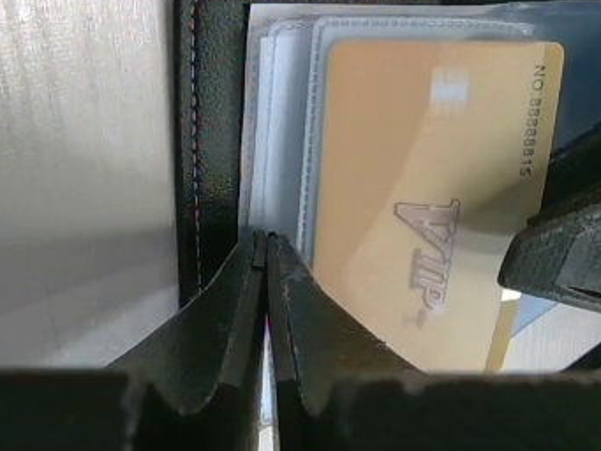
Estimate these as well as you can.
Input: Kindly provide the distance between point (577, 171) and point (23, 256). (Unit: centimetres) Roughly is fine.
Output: 12 cm.
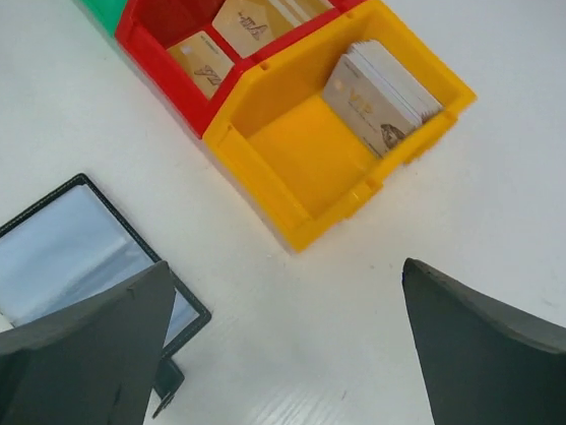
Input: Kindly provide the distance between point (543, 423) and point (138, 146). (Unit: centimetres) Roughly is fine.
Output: 33 cm.
